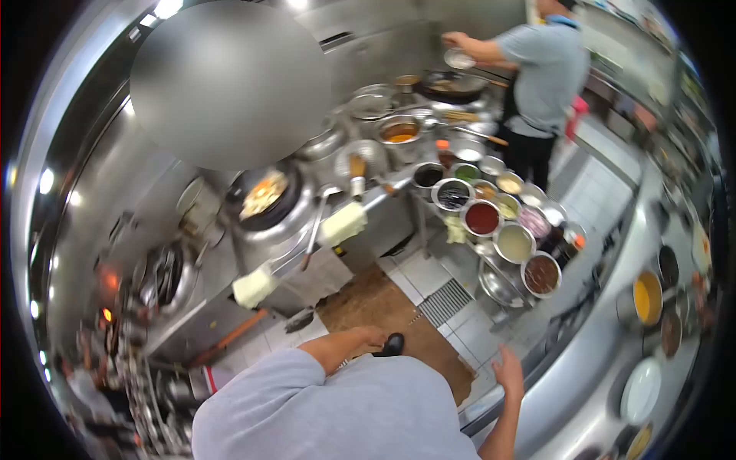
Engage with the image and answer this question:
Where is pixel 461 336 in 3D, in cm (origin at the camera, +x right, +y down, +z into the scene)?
(59.9, 70.1, 136.5)

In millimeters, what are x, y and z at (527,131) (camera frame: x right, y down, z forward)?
(799, -506, 926)

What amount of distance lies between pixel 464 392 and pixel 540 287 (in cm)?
99.5

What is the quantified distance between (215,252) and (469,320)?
167.2 cm

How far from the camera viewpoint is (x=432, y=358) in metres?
1.300

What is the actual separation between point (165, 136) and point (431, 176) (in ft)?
6.287

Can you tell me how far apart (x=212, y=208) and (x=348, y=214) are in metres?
1.036

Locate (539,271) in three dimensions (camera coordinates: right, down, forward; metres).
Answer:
(0.565, 0.137, 0.634)

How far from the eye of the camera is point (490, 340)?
4.190 feet

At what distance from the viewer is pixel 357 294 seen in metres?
1.735

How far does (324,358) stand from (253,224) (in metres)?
0.910

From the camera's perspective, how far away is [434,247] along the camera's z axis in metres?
1.596

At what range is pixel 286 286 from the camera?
3.422 feet

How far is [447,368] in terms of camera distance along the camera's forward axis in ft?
4.072

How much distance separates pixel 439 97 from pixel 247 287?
1.669 metres

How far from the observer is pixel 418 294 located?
62.82 inches

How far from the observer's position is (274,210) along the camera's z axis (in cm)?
110.6

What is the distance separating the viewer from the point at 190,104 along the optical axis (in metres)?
1.227
